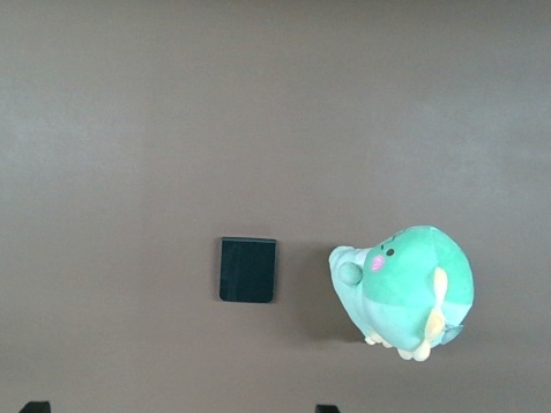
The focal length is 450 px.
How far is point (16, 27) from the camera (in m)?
0.579
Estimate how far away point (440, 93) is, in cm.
56.9
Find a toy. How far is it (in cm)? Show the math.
Pixel: (404, 290)
Edge pixels: (391, 237), (424, 360)
Apparent size = √((424 - 391)² + (360 - 237)²) = 127 px
True size ≈ 12.3 cm
Distance from the camera = focal length · true size / apparent size = 450 · 12.3 / 127 = 43.6 cm
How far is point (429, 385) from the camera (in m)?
0.608
